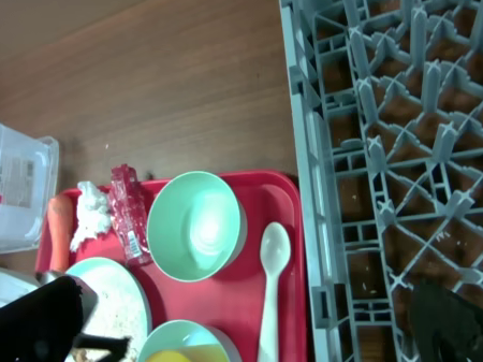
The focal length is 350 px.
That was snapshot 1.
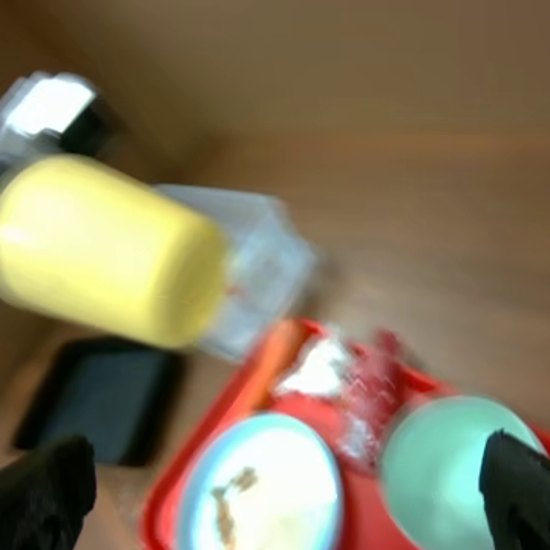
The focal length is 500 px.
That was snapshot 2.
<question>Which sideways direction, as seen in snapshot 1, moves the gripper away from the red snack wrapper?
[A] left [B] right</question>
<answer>[B]</answer>
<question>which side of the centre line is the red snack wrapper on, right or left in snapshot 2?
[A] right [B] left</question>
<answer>[A]</answer>
